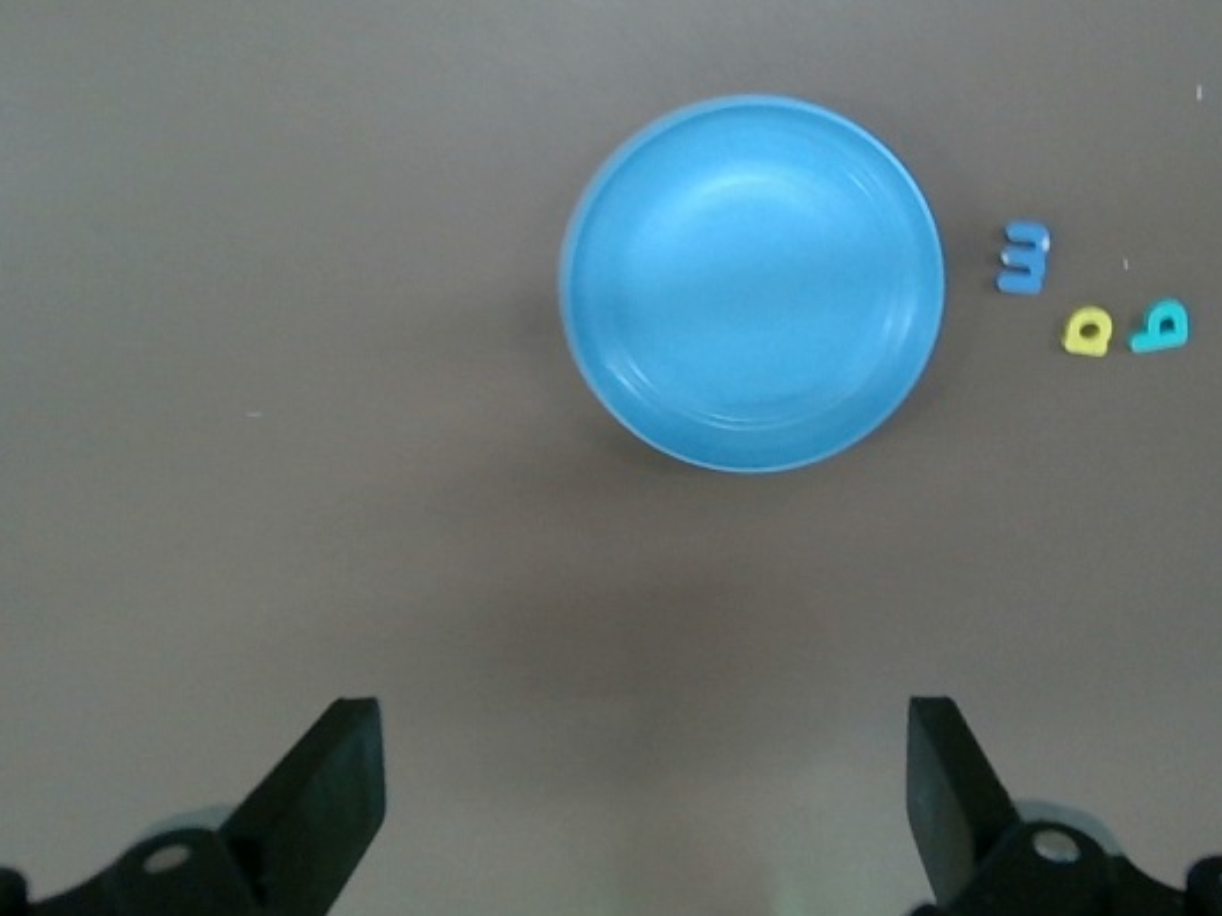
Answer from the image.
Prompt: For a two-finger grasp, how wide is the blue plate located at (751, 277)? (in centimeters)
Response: 19.7 centimeters wide.

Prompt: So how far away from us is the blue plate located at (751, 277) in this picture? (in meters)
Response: It's 0.479 meters away.

